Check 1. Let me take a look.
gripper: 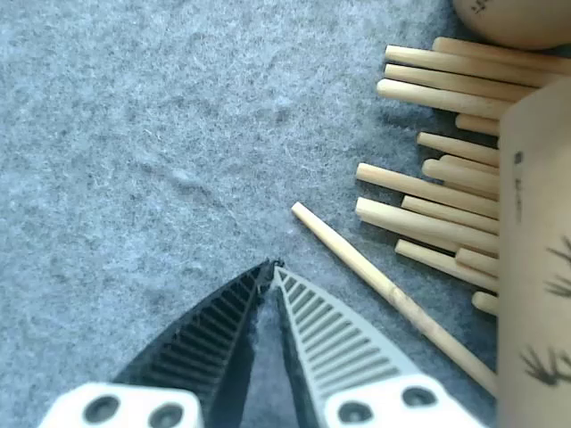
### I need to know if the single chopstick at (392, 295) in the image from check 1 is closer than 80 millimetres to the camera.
nope

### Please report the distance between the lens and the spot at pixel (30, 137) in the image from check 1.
150 millimetres

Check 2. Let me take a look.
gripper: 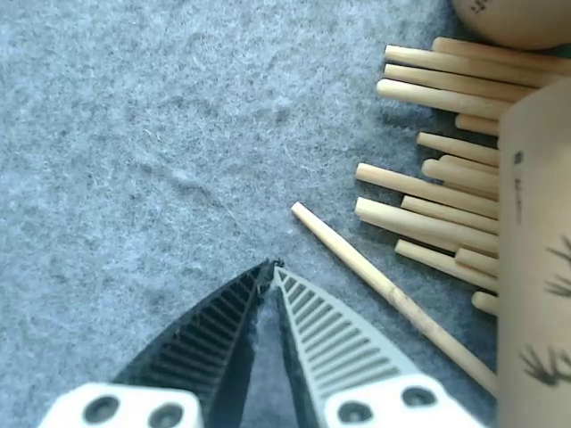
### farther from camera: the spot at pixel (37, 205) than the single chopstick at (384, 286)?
yep

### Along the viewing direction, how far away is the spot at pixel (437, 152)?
132 millimetres

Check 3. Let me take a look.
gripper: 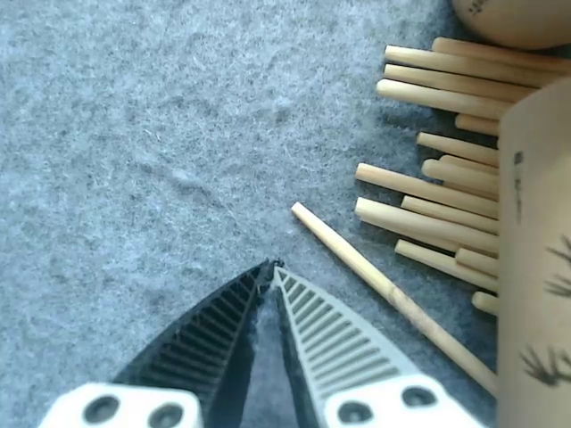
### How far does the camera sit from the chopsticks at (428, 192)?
127 millimetres

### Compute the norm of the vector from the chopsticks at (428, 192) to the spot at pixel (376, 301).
39 millimetres

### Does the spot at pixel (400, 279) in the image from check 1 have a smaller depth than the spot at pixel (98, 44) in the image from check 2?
yep

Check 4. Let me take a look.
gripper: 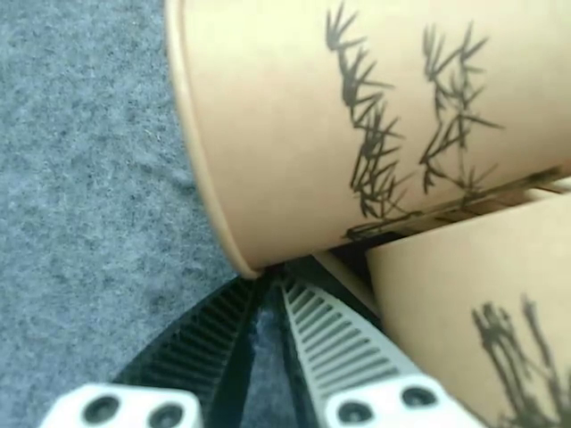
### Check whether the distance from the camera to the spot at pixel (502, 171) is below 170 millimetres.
yep

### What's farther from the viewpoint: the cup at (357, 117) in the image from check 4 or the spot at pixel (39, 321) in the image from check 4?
the spot at pixel (39, 321) in the image from check 4

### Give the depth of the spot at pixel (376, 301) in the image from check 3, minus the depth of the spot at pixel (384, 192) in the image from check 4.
47 millimetres

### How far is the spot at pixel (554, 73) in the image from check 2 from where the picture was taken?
121 millimetres

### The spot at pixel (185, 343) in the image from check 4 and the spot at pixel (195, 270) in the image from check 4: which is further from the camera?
the spot at pixel (195, 270) in the image from check 4

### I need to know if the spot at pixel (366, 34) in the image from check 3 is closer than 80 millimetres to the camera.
nope

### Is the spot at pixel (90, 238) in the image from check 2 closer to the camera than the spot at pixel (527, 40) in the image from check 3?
nope

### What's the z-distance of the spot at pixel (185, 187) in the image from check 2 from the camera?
141 millimetres

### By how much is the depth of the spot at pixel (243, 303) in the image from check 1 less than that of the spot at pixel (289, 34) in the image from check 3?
32 millimetres

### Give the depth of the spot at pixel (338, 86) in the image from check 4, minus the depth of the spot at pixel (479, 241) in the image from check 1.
-52 millimetres

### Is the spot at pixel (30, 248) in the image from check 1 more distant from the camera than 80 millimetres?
yep

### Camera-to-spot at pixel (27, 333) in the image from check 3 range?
144 millimetres

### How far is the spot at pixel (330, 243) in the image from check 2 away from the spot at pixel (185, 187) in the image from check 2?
54 millimetres

